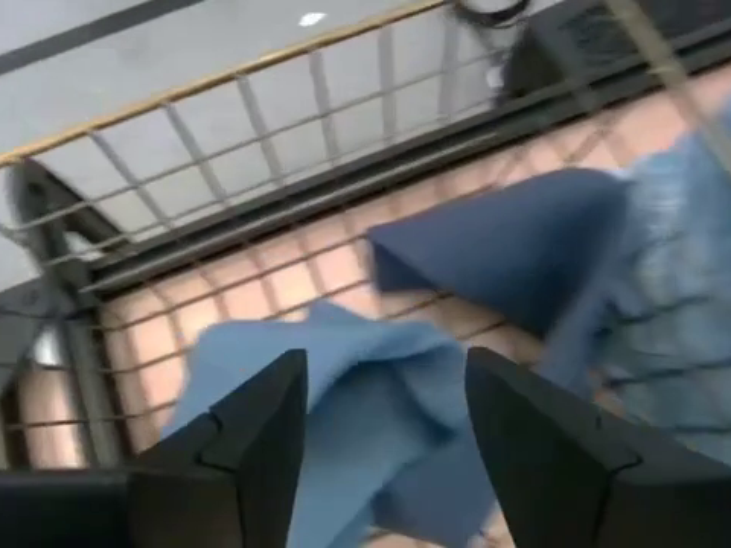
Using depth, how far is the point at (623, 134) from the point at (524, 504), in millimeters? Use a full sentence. distance from the point at (623, 134) to the point at (524, 504) is roughly 294 millimetres
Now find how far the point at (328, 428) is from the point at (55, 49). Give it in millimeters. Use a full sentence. The 3D distance between the point at (55, 49) and the point at (328, 428) comes to 1732 millimetres.
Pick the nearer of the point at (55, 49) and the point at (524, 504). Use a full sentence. The nearer to the camera, of the point at (55, 49) and the point at (524, 504), is the point at (524, 504).
